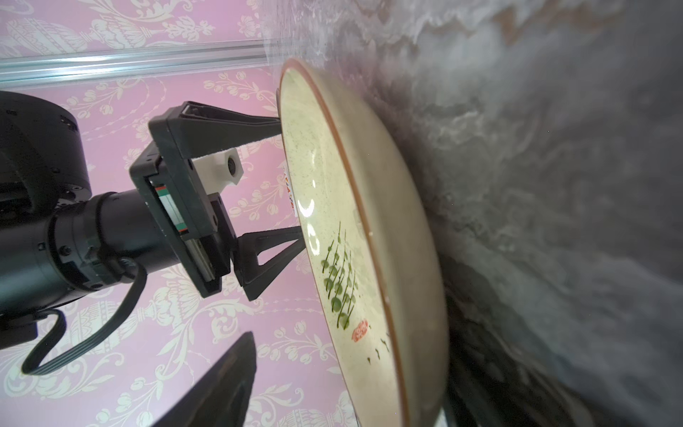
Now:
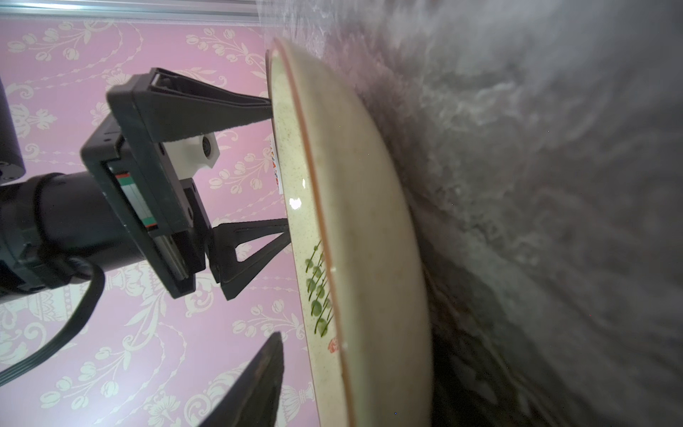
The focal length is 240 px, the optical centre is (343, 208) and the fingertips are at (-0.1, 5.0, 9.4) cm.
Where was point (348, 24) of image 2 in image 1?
[348, 66]
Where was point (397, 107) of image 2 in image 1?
[394, 133]
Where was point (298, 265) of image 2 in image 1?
[315, 268]
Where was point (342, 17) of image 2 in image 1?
[342, 61]
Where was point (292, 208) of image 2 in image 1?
[305, 216]
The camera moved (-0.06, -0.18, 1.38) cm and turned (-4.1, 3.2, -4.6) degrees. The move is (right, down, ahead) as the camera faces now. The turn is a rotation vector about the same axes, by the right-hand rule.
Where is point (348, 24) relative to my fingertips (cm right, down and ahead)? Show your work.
Same point in image 1: (348, 66)
Lens distortion: small
Corrected for the turn = (348, 66) rotated by (4.1, -3.2, 4.6) degrees = (347, 42)
Shift in y = 42 − 24 = 18 px
Pixels from centre = 42 − 208 = -166 px
Depth = (focal length × move down − pixels from centre × move ahead) ÷ shift = (240 × (-0.18) − (-166) × 1.38) ÷ 18 = (-43.2 − (-229.08)) ÷ 18 = 185.88 ÷ 18 = 10.3 cm
Right of the camera ≈ 0.2 cm
Down from the camera ≈ -7.4 cm
From the fingertips = (right, down, depth) − fingertips = (0.2, -7.4, 10.3) − (-0.1, 5.0, 9.4) = (0.3, -12.4, 0.9) cm
Is that point where the fingertips would close? no
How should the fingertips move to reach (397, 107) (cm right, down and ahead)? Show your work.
Same point in image 1: (394, 133)
Lens distortion: small, but non-square pixels can throw off triangulation
Depth by eye ≈ 8.1 cm
Right of the camera ≈ 1.8 cm
Down from the camera ≈ -3.1 cm
From the fingertips = (right, down, depth) − fingertips = (1.8, -3.1, 8.1) − (-0.1, 5.0, 9.4) = (1.9, -8.1, -1.3) cm
Is that point where the fingertips would close? no
